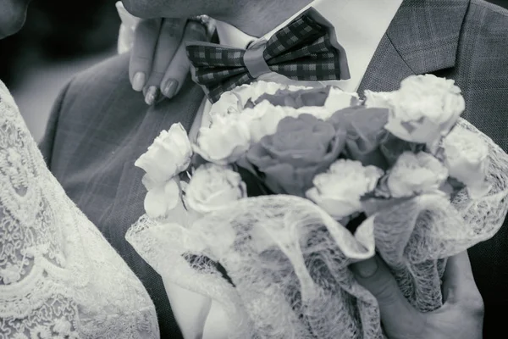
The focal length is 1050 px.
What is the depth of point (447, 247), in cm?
63.7
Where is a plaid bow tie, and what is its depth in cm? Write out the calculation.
Location: (272, 55)
Edges: (194, 70), (341, 47)
Span in the image = sqrt((341 - 194)^2 + (70 - 47)^2) = 149 px
Real span: about 11.3 cm
Depth = focal length * real span / span in the image = 1050 * 11.3 / 149 = 79.6 cm
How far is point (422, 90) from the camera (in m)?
0.623
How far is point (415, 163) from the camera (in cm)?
61.7
